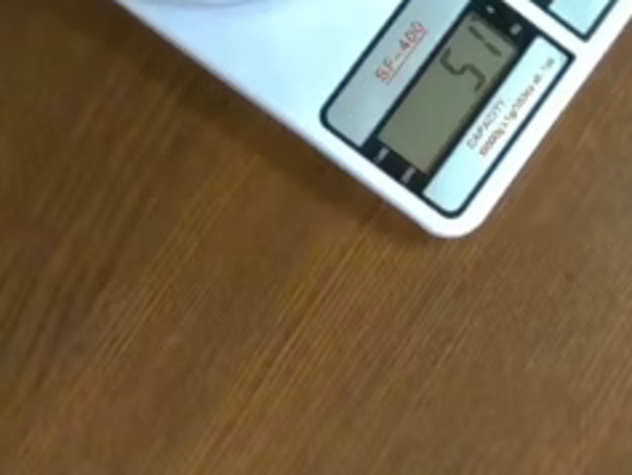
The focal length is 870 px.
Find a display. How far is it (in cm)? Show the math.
Pixel: (476, 60)
Endpoints: (400, 157), (497, 29)
Span in pixels = √((497 - 400)² + (157 - 29)²) = 161 px
Real span ≈ 5.3 cm
Distance = focal length × real span / span in pixels = 870 × 5.3 / 161 = 28.6 cm
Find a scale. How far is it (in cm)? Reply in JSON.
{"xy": [409, 4], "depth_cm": 28.0}
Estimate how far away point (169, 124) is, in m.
0.30
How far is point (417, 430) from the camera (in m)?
0.29
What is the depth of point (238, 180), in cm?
29.7
